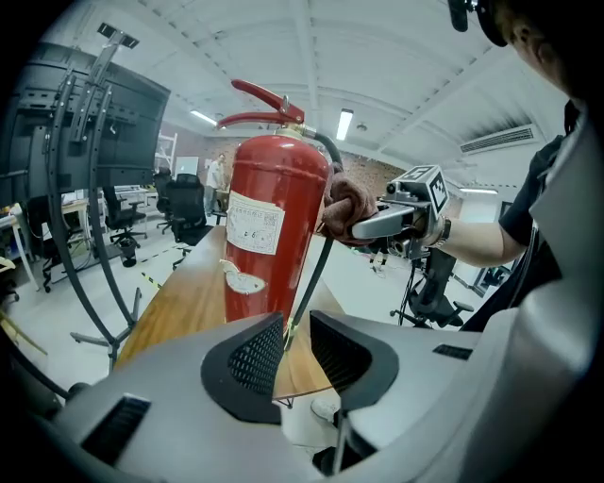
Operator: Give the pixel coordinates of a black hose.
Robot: 316,268
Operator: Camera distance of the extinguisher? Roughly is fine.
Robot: 149 mm
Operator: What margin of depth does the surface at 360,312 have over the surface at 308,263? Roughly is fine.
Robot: 736 mm
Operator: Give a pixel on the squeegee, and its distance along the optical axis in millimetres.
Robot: not found
